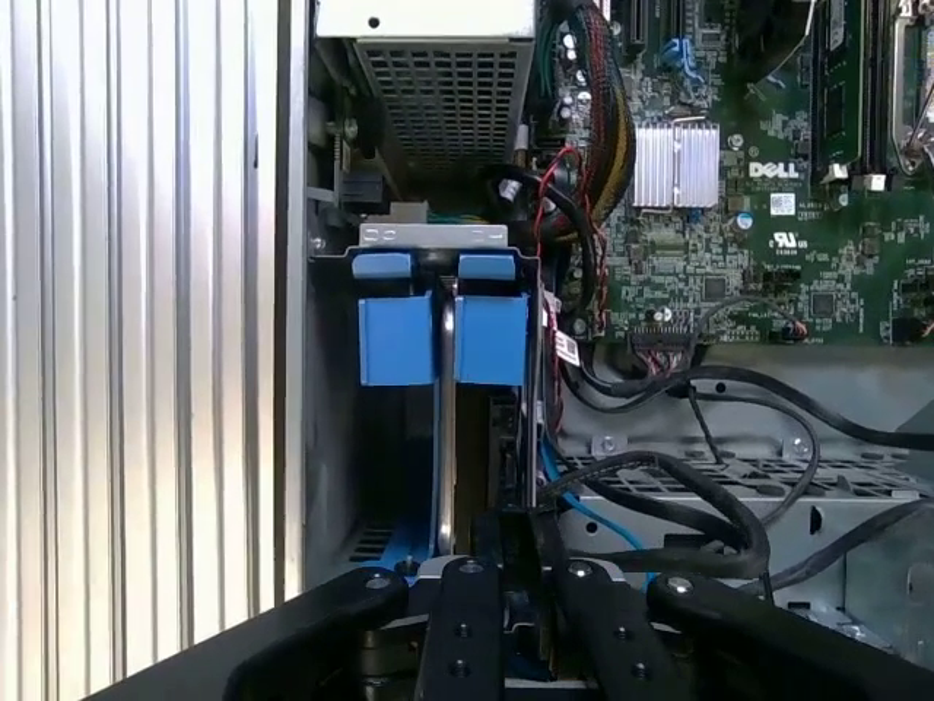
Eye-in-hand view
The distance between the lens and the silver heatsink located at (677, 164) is 301mm.
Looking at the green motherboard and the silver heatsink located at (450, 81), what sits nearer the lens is the silver heatsink.
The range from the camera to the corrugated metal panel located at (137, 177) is 328mm.
